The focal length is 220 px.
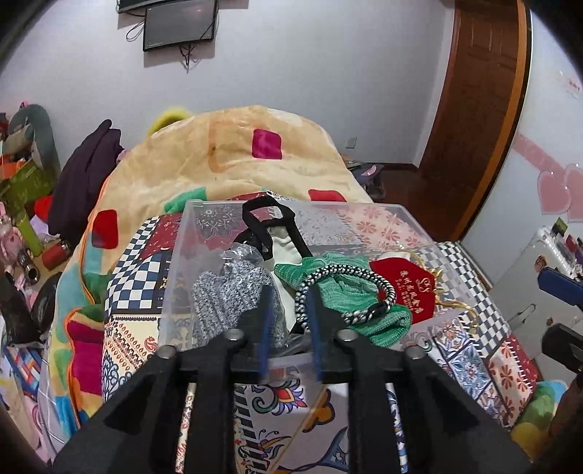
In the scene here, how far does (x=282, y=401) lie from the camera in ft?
0.478

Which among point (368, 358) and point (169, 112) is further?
point (169, 112)

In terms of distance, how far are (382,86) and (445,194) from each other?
1.123m

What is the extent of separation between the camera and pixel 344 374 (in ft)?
0.211

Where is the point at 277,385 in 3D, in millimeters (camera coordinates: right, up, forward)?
(-12, -124, 156)

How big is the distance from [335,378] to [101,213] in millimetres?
571

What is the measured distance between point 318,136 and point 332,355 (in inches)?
27.69

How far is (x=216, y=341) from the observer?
0.245 feet

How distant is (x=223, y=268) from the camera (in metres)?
0.147

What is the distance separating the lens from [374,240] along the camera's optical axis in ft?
0.955

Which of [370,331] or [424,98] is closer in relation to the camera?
[370,331]

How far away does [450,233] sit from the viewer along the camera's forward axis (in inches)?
54.63

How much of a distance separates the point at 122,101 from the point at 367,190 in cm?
169.7

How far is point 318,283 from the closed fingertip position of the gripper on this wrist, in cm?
2.2

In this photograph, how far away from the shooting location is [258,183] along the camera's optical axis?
0.465m

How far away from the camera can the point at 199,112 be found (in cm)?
112.3

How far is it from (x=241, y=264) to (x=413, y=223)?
8.15 inches

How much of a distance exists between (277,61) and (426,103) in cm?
144.7

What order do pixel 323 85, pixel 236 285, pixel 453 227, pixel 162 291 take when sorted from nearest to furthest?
pixel 236 285
pixel 162 291
pixel 323 85
pixel 453 227

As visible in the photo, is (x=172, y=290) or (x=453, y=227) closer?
(x=172, y=290)

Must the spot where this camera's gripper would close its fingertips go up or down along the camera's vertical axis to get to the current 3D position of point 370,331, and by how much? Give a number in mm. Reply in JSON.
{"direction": "down", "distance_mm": 18}

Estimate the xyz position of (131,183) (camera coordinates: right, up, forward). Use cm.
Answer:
(-40.7, 13.1, 45.1)

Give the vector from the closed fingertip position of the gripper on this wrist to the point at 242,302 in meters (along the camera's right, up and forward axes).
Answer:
(-0.033, -0.009, 0.011)

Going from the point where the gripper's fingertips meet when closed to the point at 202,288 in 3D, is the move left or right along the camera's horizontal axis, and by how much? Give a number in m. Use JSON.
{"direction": "left", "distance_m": 0.062}

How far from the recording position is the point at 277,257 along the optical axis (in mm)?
204

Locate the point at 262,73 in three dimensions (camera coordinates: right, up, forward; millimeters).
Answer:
(-177, 971, 1083)

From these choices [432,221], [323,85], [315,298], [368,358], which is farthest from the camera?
[432,221]
